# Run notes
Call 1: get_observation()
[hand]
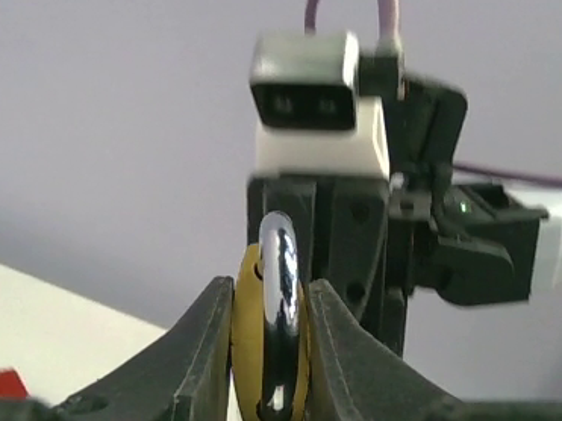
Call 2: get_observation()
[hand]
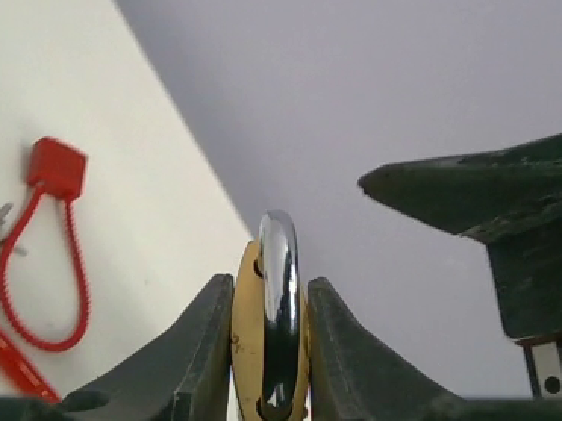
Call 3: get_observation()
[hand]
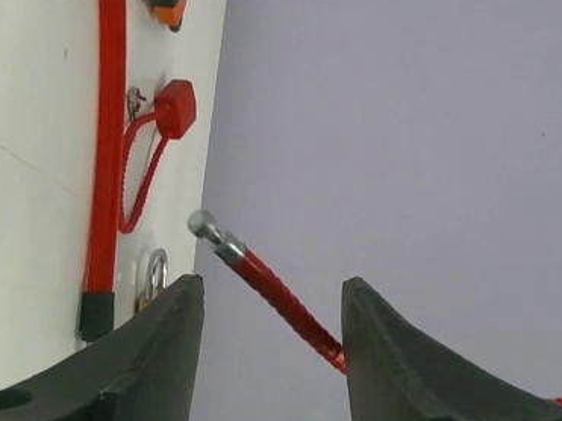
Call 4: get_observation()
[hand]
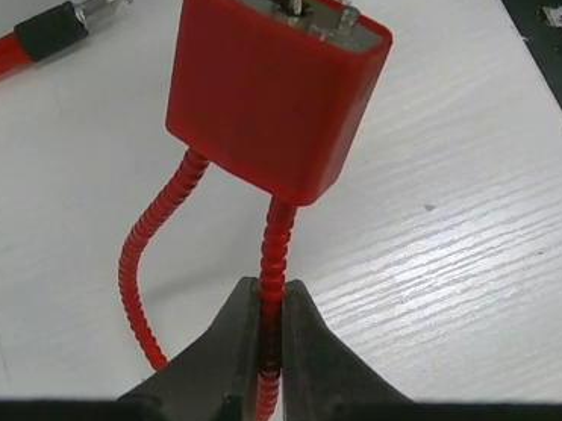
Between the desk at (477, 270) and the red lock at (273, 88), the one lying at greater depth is the desk.
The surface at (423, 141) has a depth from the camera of 9.3 inches.
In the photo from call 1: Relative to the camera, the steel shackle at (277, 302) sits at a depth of 4.5 inches.
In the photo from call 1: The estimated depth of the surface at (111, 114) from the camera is 26.6 inches.
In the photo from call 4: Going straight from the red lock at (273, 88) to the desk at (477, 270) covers 6.1 inches.
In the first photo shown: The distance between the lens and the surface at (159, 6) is 25.1 inches.
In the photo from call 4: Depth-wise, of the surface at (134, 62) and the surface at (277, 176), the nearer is the surface at (277, 176).
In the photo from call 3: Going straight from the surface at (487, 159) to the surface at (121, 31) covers 19.4 inches.
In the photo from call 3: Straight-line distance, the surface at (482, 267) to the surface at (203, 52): 14.8 inches.
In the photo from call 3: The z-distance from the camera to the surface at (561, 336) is 24.9 inches.
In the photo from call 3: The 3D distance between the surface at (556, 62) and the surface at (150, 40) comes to 20.4 inches.
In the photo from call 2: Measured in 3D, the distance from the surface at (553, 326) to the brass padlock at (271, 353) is 4.9 inches.
